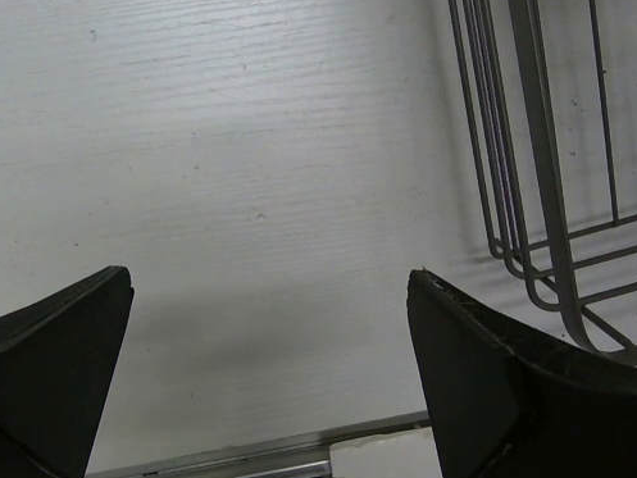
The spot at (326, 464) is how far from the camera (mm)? 302
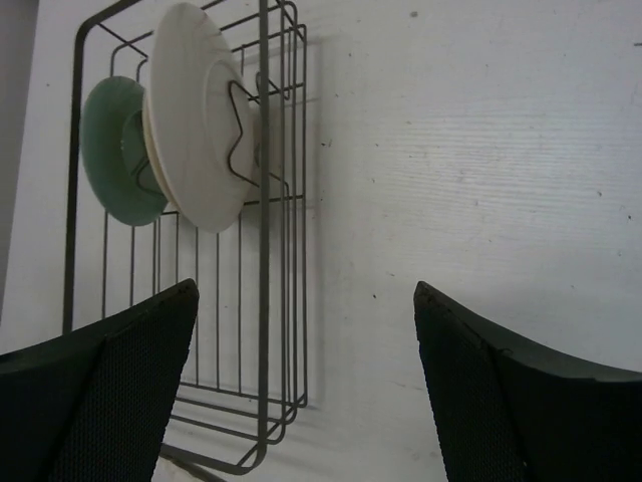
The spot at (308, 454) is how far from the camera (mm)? 374
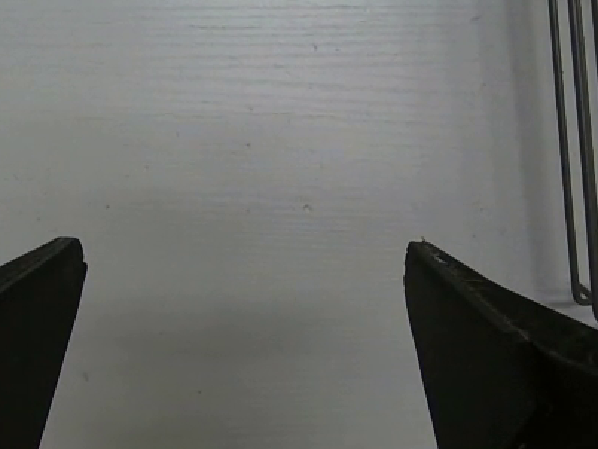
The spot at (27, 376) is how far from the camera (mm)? 116
